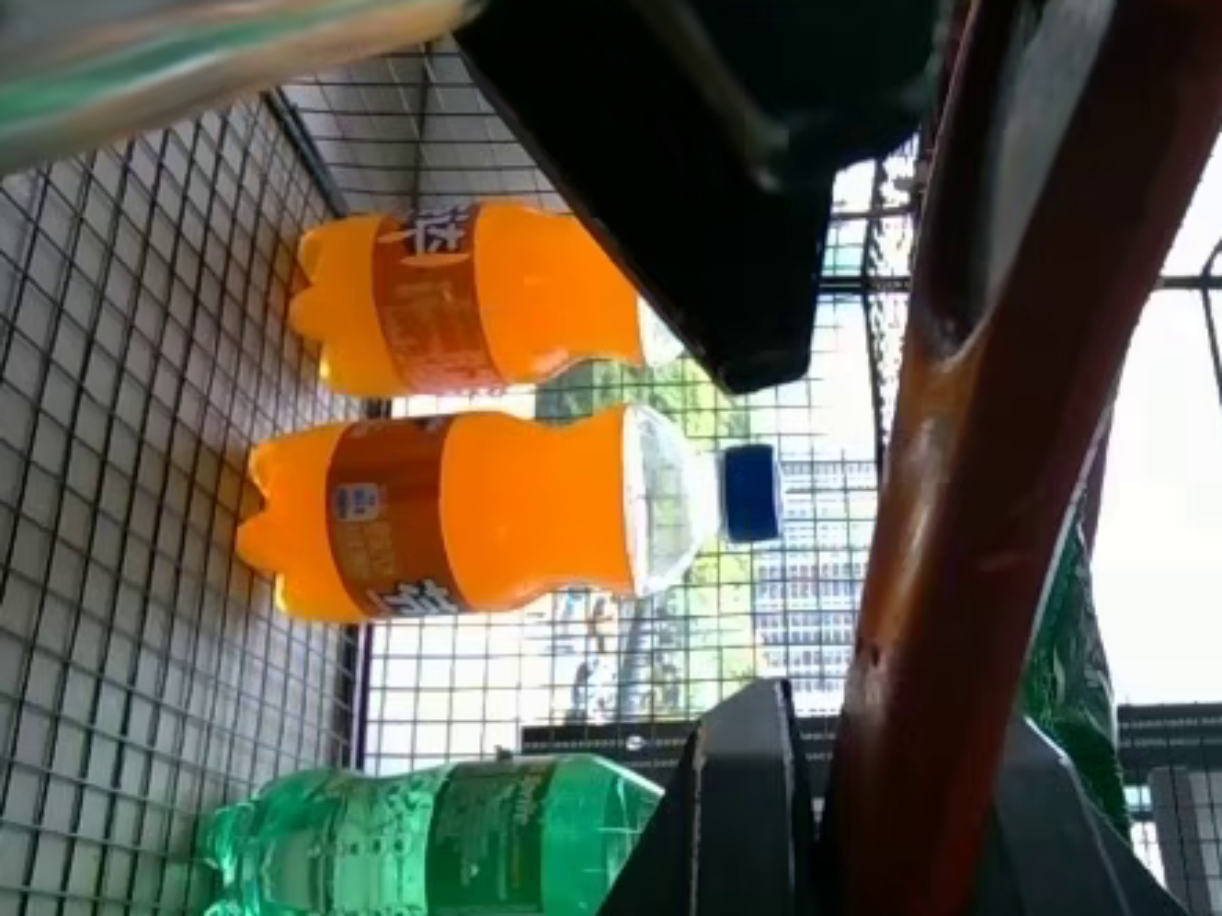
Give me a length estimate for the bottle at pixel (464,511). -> Approximately 0.161 metres.
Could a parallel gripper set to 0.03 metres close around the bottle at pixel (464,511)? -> No.
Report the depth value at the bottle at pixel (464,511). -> Approximately 0.313 metres.
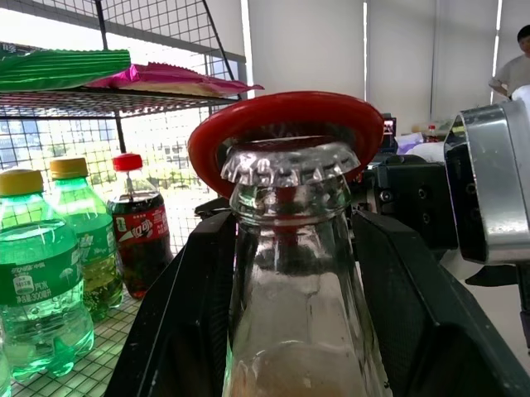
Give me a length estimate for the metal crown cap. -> Approximately 0.034 metres.
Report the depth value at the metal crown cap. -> Approximately 0.074 metres.
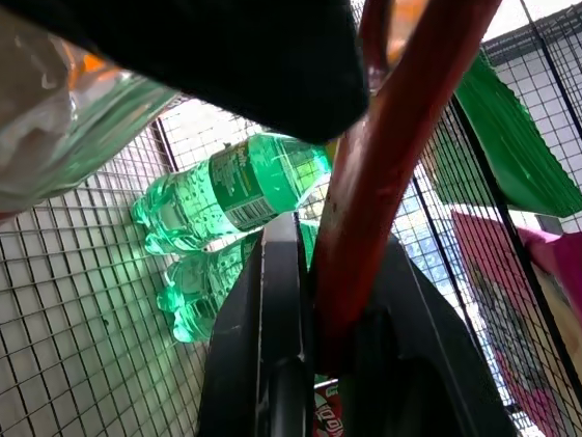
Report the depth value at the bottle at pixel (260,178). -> Approximately 0.260 metres.
